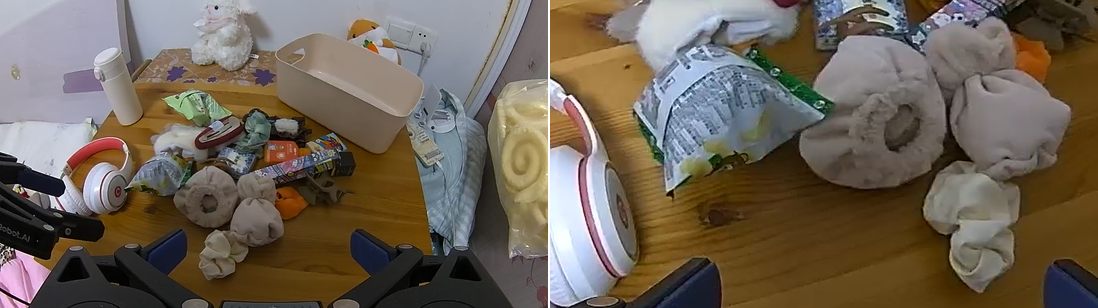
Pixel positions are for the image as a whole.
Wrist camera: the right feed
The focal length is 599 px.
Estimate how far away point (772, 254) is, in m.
0.34
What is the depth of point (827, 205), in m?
0.36
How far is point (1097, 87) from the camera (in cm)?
43.6
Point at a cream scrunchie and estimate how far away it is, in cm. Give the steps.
Pixel: (973, 223)
Edges: (963, 282), (975, 170)
Size in pixels = √((975 − 963)² + (282 − 170)²) = 113 px
Actual size ≈ 6.3 cm
Distance = focal length × actual size ÷ size in pixels = 599 × 6.3 ÷ 113 = 33.4 cm
